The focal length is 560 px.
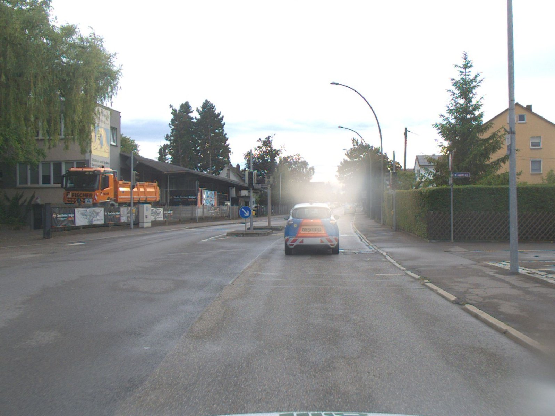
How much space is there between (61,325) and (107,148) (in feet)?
120

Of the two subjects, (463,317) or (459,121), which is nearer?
(463,317)

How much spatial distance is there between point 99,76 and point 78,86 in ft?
9.24

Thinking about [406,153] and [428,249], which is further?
[406,153]

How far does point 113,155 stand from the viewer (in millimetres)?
43068

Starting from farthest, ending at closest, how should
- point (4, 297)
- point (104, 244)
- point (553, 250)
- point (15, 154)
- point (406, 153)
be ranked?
point (406, 153), point (15, 154), point (104, 244), point (553, 250), point (4, 297)

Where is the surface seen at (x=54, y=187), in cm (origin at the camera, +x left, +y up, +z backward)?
(1560, 139, -3981)

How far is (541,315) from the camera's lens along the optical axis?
723 centimetres

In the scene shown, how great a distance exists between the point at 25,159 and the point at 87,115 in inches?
466

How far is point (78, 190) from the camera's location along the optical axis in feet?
106

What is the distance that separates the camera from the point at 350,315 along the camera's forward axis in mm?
7757

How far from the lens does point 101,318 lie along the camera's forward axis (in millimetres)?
7451

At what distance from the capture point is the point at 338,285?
10777mm

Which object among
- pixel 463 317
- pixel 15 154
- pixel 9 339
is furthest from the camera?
pixel 15 154

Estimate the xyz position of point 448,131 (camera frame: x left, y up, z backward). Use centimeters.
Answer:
(-949, 404, -3083)

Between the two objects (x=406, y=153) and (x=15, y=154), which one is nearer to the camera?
(x=15, y=154)

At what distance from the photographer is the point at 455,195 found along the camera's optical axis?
69.1 ft

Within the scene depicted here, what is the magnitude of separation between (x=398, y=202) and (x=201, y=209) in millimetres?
25086

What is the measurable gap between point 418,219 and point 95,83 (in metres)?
15.5

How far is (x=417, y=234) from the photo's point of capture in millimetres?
24491

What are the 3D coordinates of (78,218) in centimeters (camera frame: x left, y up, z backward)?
(950, -46, -2702)

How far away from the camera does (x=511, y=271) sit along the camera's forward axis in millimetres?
11421

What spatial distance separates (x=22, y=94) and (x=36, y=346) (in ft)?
70.7
